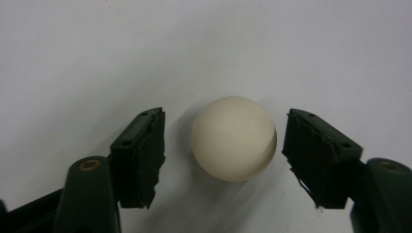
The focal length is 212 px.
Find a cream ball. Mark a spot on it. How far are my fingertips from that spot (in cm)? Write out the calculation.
Where the fingertips would meet: pixel (223, 130), depth ≈ 11.4 cm
Cream ball: pixel (233, 139), depth ≈ 8.4 cm
Forward = object depth - fingertip depth = 8.4 - 11.4 = -3.0 cm
Right of the fingertips ≈ 0.1 cm
Down from the fingertips ≈ 0.1 cm
Straight-line distance = √(forward² + right² + down²) = √((-3.0)² + 0.1² + 0.1²) = 3.0 cm
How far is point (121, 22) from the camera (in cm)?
13.7
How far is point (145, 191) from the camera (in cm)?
7.1
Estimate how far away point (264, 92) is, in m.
0.132
